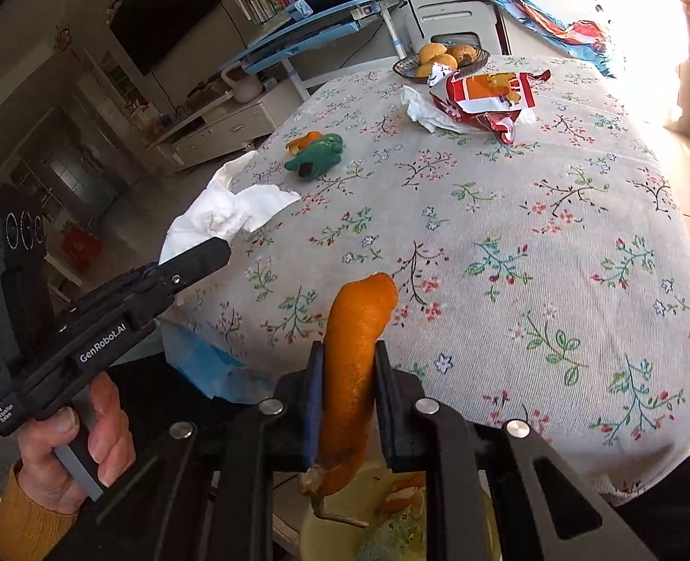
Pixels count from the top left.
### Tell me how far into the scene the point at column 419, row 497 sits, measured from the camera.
371 millimeters from the camera.

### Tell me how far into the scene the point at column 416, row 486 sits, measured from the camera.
388 millimeters from the camera.

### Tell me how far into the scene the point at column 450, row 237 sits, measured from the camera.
173 millimeters from the camera.

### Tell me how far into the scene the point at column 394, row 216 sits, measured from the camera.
204 millimeters from the camera.

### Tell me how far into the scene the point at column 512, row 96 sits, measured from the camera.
181 millimeters from the camera.

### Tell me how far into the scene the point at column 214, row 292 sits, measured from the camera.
235 millimeters from the camera.

